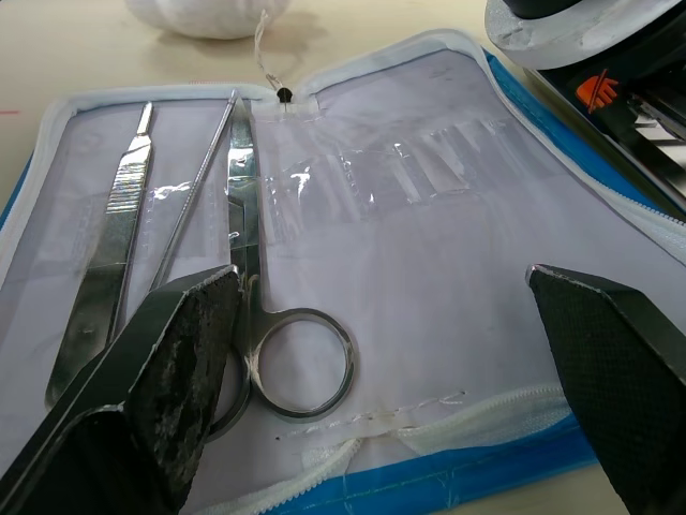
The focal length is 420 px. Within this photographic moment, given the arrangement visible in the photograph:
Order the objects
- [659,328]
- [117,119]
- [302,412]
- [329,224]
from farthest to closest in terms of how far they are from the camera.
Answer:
[117,119] > [329,224] > [302,412] > [659,328]

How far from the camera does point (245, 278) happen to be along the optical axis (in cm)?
10.7

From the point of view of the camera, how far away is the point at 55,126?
14.5cm

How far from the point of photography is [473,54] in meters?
0.171

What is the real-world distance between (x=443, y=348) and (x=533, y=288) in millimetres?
25

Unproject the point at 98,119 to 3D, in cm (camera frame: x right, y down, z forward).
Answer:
(-9.0, -4.9, 15.1)

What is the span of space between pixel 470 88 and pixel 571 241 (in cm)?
7.8

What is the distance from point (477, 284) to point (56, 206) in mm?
122

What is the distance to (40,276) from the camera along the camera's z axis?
4.18 inches

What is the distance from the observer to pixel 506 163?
0.131m

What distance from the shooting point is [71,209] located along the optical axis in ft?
0.400

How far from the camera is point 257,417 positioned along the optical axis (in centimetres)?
8.7

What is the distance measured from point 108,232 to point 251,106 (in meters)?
0.073

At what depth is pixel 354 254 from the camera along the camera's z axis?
11.1 centimetres

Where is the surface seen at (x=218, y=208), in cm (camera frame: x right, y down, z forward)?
(-3.7, -1.4, 12.3)

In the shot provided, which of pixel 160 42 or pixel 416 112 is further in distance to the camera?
pixel 160 42

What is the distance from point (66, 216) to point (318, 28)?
0.524ft

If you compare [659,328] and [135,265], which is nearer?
[659,328]

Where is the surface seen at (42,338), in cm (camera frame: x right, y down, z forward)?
(-6.9, 1.9, 9.5)

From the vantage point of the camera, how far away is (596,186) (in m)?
0.123

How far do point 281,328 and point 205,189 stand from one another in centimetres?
5.5

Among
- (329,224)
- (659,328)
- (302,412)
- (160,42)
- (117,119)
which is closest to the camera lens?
(659,328)

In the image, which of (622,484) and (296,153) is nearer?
(622,484)
